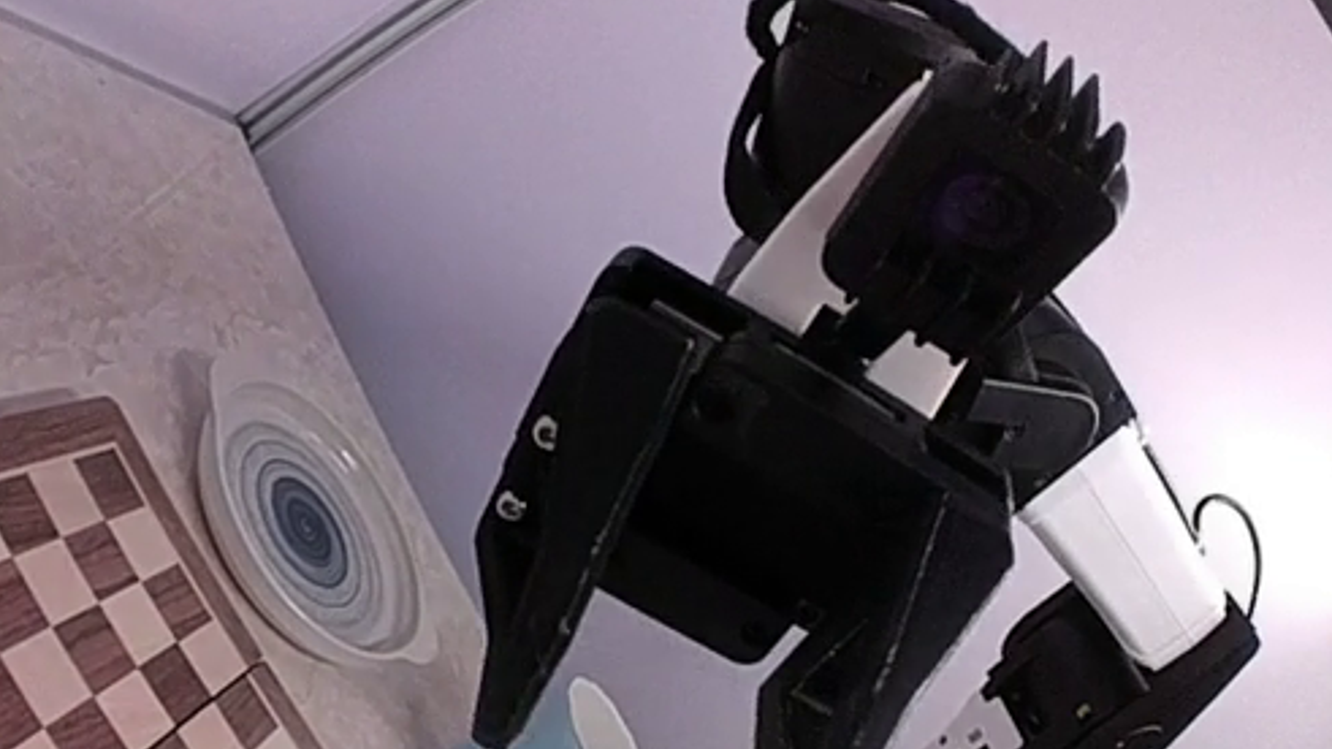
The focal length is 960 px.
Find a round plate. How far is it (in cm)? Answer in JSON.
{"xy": [302, 519], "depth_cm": 54.5}
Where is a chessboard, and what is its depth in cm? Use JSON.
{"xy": [9, 641], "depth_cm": 28.2}
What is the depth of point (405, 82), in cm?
80.8
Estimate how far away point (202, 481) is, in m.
0.466
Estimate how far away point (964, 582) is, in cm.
16.3
